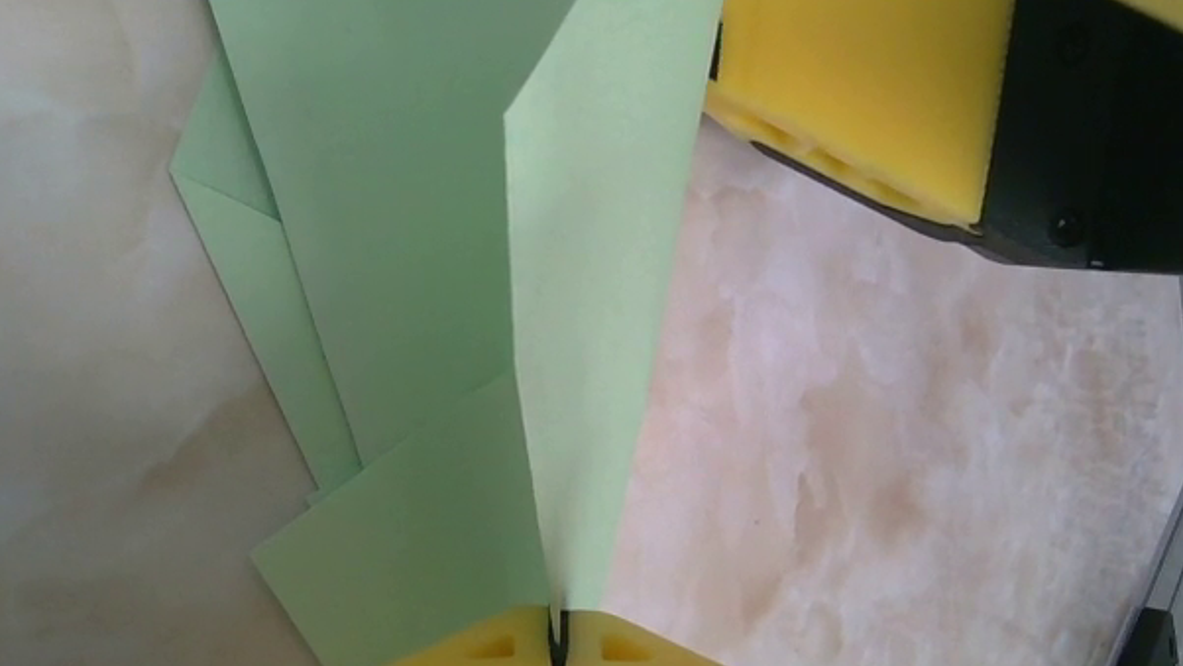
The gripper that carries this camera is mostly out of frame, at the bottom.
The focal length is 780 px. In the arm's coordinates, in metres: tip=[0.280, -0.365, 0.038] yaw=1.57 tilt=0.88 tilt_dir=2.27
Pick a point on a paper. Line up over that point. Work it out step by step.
Paper: at (219, 177)
Going straight down, the gripper lands at: (486, 627)
Gap right in the picture ~ -0.035 m
Gap up in the picture ~ 0.056 m
Picture right, in the arm's axes = (cos(yaw), sin(yaw)) = (cos(1.57), sin(1.57)) = (0.001, 1.000)
Picture up, in the arm's axes = (-sin(yaw), cos(yaw)) = (-1.000, 0.001)
Move = gap right * picture right + gap up * picture up = -0.035 * (0.001, 1.000) + 0.056 * (-1.000, 0.001) = (-0.056, -0.035) m
Goal = tip + move = (0.280, -0.365) + (-0.056, -0.035) = (0.224, -0.400) m
Length of the move = sqrt((-0.056)**2 + (-0.035)**2) = 0.066 m
Already lined up (within 0.02 m)? 0.066 >= 0.02, so no
